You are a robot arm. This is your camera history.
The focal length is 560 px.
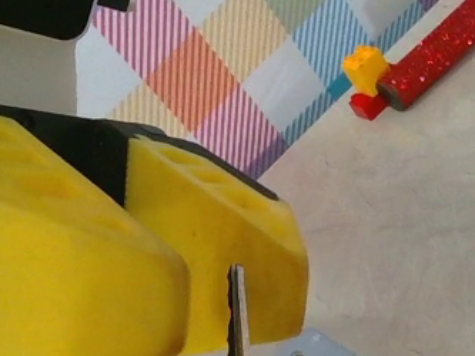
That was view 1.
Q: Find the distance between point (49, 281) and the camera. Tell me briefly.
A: Measured from the camera, point (49, 281) is 7.6 cm away.
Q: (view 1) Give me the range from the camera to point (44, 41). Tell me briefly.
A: Point (44, 41) is at a depth of 14.6 cm.
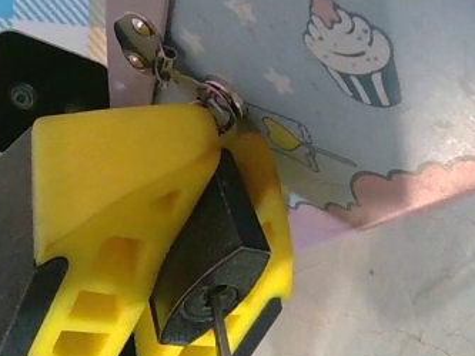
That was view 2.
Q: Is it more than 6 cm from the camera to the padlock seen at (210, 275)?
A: Yes.
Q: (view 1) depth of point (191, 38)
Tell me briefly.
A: In camera coordinates, point (191, 38) has a depth of 68.2 cm.
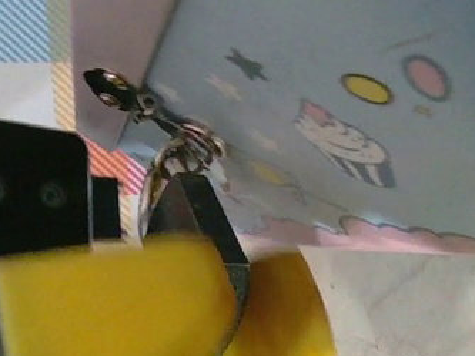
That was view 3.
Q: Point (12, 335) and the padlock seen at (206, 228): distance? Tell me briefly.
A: The direct distance between point (12, 335) and the padlock seen at (206, 228) works out to 3.6 cm.
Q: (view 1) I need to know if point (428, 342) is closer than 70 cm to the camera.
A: Yes.
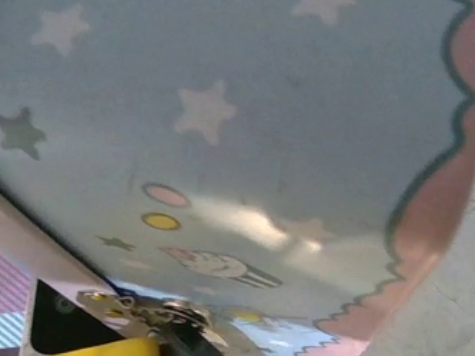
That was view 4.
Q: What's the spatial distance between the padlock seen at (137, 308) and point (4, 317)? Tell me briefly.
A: The actual distance between the padlock seen at (137, 308) and point (4, 317) is close to 67.9 cm.
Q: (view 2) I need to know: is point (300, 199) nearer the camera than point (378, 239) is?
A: Yes.
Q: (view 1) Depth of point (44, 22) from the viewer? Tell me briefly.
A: Measured from the camera, point (44, 22) is 14.4 cm away.
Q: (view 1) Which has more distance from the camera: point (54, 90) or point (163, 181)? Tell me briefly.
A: From the camera's viewpoint, the farther of point (163, 181) and point (54, 90) is point (54, 90).
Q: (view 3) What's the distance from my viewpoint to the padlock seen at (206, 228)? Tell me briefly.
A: Seen from the camera, the padlock seen at (206, 228) lies at a depth of 9.7 cm.
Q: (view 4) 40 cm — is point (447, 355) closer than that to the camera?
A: Yes.
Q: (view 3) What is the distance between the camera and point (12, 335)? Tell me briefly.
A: Point (12, 335) lies at roughly 8.4 cm from the camera.
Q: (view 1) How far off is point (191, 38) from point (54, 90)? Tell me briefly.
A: The segment joining point (54, 90) and point (191, 38) has a length of 54.8 cm.
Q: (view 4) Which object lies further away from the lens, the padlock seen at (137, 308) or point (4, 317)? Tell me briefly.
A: Comparing point (4, 317) and the padlock seen at (137, 308), the more distant object is point (4, 317).
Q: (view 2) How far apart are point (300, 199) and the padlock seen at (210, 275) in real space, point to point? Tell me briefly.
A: The actual distance between point (300, 199) and the padlock seen at (210, 275) is close to 3.8 cm.
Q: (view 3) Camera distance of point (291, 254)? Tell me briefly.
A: Relative to the camera, point (291, 254) sits at a depth of 10.2 cm.
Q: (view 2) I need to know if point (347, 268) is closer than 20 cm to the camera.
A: No.
